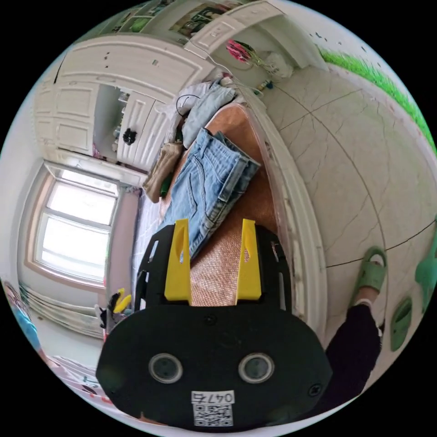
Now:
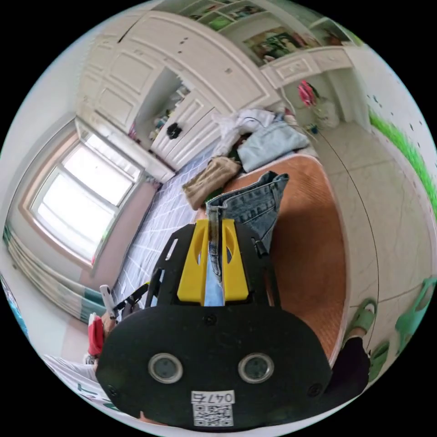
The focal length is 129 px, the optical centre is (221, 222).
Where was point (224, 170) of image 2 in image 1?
[169, 155]
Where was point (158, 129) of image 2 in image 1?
[117, 140]
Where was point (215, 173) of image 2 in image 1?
[163, 161]
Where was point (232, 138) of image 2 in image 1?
[174, 121]
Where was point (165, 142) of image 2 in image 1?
[127, 149]
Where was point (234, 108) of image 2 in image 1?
[173, 93]
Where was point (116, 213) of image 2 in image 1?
[110, 231]
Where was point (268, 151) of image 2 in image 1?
[200, 119]
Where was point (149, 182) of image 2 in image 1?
[130, 192]
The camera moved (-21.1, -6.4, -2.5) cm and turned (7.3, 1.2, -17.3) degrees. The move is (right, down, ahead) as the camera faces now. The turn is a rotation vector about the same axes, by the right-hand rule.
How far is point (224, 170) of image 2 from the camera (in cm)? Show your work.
Same point in image 1: (169, 155)
Lens distortion: too large to triangulate
Depth ≈ 73.5 cm
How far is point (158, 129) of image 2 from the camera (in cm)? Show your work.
Same point in image 1: (117, 140)
Lens distortion: too large to triangulate
Depth ≈ 134.0 cm
